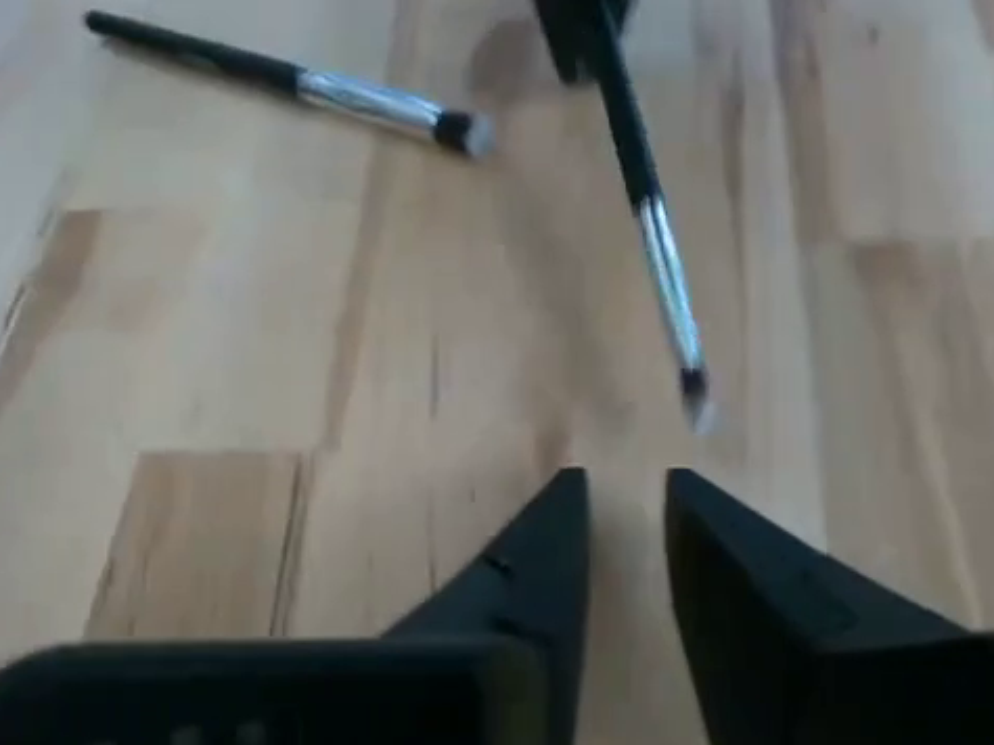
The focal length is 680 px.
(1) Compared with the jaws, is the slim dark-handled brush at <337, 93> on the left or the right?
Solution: Left
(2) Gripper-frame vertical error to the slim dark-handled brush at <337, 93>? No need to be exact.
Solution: 0.06 m up
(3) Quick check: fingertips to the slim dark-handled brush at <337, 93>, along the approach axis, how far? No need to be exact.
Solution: Roughly 0.08 m
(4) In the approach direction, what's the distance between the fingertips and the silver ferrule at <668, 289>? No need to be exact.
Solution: Roughly 0.03 m
